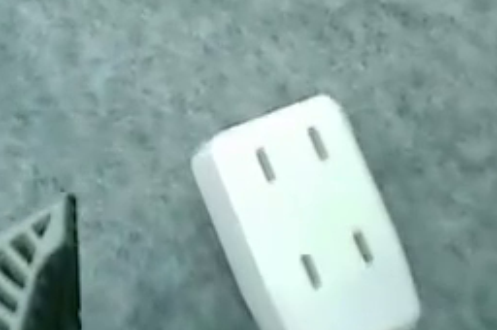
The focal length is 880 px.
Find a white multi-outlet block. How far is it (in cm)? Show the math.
Location: (294, 198)
Endpoints: (239, 283), (390, 220)
Span in the image = sqrt((390 - 239)^2 + (283 - 220)^2) = 164 px
Actual span ≈ 2.7 cm
Distance = focal length * actual span / span in the image = 880 * 2.7 / 164 = 14.5 cm
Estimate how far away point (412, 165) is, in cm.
16.5
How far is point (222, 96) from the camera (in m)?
0.161
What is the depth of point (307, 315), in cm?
13.9
